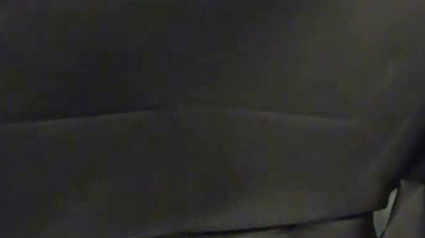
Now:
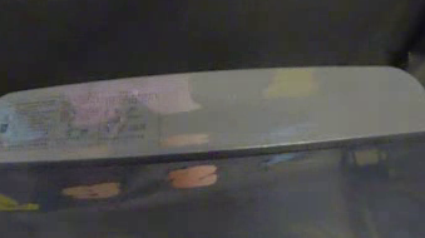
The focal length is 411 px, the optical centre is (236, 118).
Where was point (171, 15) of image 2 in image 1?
[171, 151]
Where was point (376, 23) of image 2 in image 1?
[370, 159]
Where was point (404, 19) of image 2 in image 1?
[398, 150]
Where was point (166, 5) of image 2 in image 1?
[167, 142]
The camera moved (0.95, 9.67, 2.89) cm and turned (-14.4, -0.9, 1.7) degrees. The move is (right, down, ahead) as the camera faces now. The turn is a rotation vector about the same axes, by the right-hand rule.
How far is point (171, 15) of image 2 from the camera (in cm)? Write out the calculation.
Match in image 1: (171, 151)
Lens distortion: too large to triangulate
Estimated depth ≈ 71.2 cm
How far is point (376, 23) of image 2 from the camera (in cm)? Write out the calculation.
Match in image 1: (370, 159)
Lens distortion: too large to triangulate
Estimated depth ≈ 83.5 cm
